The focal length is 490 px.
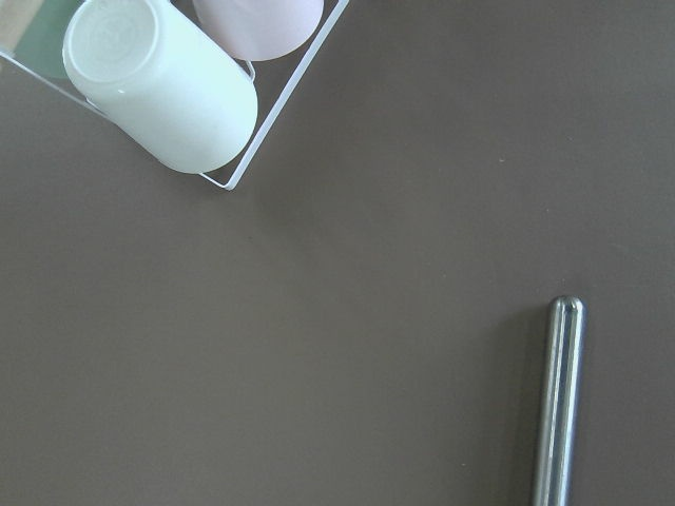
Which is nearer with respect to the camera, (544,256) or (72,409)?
(544,256)

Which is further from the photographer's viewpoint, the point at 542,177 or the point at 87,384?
the point at 87,384

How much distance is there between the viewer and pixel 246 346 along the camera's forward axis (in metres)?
0.377

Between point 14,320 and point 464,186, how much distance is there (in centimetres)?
37.1

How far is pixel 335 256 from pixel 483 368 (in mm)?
137

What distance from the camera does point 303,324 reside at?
0.373 meters

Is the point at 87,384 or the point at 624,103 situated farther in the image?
the point at 87,384

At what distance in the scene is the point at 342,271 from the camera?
371mm

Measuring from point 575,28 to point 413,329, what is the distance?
251mm

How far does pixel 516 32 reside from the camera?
0.363 meters

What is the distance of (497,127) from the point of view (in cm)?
36.3

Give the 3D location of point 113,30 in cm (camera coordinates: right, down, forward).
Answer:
(-10.2, -10.3, 22.3)

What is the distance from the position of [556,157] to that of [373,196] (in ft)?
0.446

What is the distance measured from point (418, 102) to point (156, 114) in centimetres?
20.1

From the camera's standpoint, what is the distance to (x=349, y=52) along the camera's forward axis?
0.374 meters

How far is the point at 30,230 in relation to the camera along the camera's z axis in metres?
0.394

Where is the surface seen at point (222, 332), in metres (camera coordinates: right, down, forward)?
(-0.089, 0.059, 0.378)

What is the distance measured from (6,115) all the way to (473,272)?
0.392 m

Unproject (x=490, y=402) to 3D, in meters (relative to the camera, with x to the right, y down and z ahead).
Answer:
(0.112, 0.108, 0.361)

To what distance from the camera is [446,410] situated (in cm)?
36.3

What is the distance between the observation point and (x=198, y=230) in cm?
38.2
